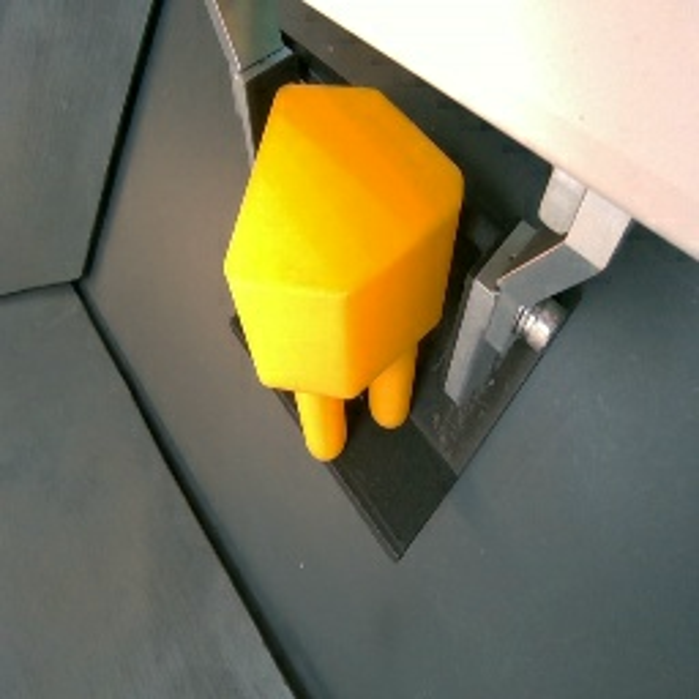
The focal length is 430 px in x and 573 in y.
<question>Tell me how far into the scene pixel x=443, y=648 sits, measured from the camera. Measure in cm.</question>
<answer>20.9 cm.</answer>
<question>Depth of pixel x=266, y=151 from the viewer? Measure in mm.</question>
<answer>129 mm.</answer>
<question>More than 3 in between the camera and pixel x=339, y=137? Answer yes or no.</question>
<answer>Yes.</answer>
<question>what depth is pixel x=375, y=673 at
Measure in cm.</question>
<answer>23.1 cm.</answer>
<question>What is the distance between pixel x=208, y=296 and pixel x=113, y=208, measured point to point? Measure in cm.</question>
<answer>11.6 cm.</answer>
